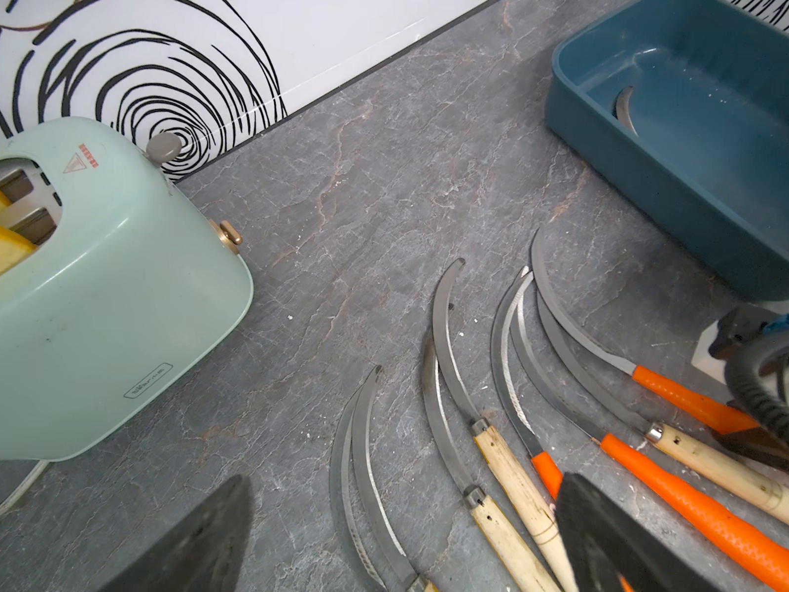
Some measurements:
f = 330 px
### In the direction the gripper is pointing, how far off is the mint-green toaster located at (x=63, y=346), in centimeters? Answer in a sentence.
The approach-axis offset between the TCP and the mint-green toaster located at (x=63, y=346) is 11.3 cm.

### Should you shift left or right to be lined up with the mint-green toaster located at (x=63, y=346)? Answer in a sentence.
With the gripper as reference, the mint-green toaster located at (x=63, y=346) sits to the left.

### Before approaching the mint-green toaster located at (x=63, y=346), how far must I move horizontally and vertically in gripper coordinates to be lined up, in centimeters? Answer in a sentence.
To line the gripper up with the mint-green toaster located at (x=63, y=346) in its own frame, it should move 21.6 cm left and 3.2 cm down.

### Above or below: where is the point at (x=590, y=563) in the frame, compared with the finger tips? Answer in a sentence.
In the frame, the point at (x=590, y=563) is below the finger tips.

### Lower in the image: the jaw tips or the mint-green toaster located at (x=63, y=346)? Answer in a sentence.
In the image, the jaw tips appear lower than the mint-green toaster located at (x=63, y=346).

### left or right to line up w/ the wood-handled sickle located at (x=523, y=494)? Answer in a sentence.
For alignment with the wood-handled sickle located at (x=523, y=494), the direction of travel is right.

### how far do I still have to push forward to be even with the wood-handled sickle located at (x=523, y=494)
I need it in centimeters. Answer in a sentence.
In the gripper's forward direction, the gap from the tips to the wood-handled sickle located at (x=523, y=494) measures 10.5 cm.

